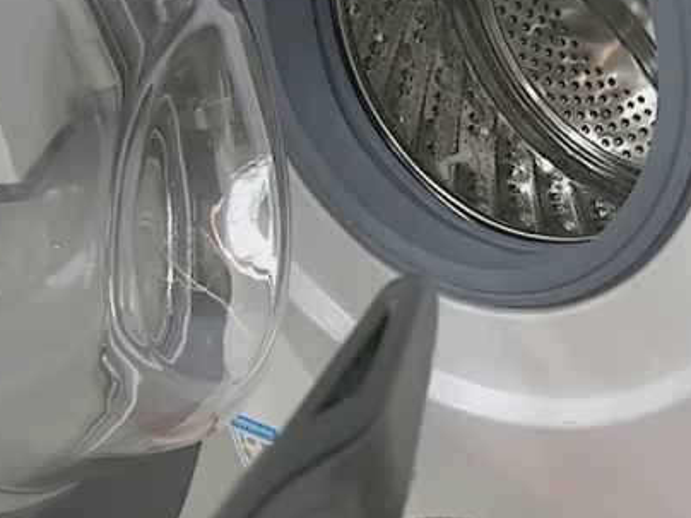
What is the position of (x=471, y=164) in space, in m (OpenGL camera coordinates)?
(0.118, 0.091, -0.808)

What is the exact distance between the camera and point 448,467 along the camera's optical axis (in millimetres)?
629

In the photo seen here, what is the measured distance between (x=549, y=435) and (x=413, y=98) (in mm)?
392

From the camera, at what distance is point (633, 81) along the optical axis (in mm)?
778

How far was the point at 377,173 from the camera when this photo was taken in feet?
2.068

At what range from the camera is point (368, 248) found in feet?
1.985

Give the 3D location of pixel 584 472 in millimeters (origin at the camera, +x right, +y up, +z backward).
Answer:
(153, -142, -536)

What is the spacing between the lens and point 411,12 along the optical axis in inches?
32.32

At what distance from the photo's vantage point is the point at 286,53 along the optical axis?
1.959 feet

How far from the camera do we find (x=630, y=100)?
2.609ft

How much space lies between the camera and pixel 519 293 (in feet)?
1.741

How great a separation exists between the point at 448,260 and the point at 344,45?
0.622 feet

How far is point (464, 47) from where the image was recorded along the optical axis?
0.863 m

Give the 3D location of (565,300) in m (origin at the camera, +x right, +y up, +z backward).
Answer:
(0.134, -0.026, -0.511)
